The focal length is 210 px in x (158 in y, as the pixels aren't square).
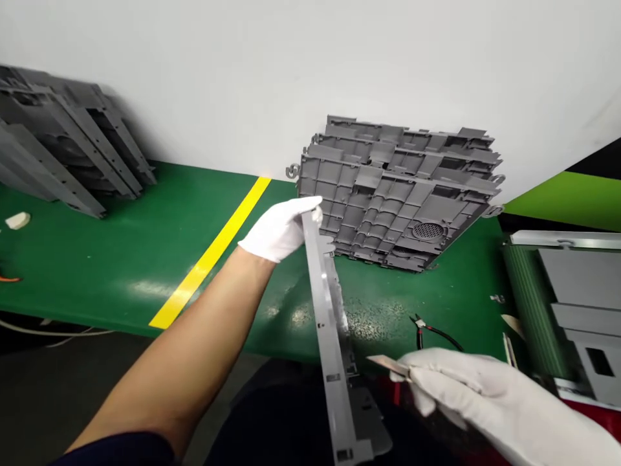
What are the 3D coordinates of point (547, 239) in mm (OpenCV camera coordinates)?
(651, 25, 494)

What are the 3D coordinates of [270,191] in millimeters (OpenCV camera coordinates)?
(-145, -206, 796)

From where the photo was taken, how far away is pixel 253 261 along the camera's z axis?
0.916 feet

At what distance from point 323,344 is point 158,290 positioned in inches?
24.24

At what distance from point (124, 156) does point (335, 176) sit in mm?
684

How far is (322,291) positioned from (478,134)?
58.6 centimetres

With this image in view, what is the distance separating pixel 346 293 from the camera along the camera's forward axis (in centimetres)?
57.6

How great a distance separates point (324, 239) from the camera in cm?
24.5

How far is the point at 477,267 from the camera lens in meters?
0.638

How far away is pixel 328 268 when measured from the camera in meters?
0.393

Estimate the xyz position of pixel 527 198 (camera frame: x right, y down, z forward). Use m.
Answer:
(1.010, -0.217, 0.853)

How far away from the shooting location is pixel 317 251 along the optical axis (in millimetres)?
233

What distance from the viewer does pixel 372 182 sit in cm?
42.4

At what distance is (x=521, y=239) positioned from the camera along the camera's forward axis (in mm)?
538

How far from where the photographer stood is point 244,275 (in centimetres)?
26.8

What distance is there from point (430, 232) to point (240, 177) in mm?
740

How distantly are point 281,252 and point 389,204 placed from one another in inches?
10.62

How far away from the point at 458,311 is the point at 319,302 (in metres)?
0.581
